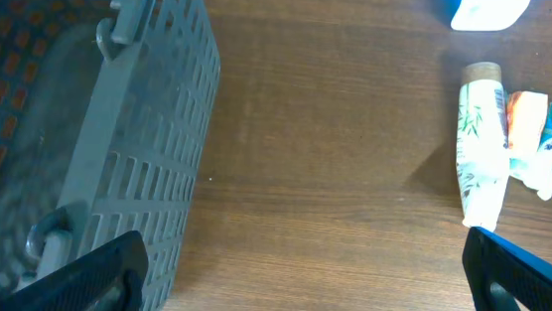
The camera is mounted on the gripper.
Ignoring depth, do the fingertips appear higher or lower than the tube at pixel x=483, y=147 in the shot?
lower

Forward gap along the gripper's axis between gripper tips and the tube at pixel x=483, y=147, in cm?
about 27.1 centimetres

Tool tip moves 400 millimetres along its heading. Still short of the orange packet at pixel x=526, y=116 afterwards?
nope

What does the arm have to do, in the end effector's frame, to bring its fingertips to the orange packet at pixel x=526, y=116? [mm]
right: 248 millimetres, down: 71 millimetres, forward: 263 millimetres

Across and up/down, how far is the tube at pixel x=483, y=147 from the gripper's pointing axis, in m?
right: 0.212 metres, down: 0.115 metres

